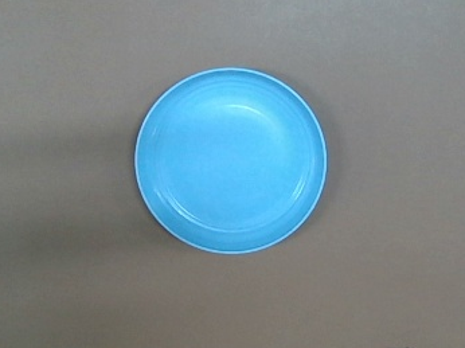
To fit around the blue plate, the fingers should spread 20 centimeters.
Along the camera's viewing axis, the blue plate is 55 centimeters out.
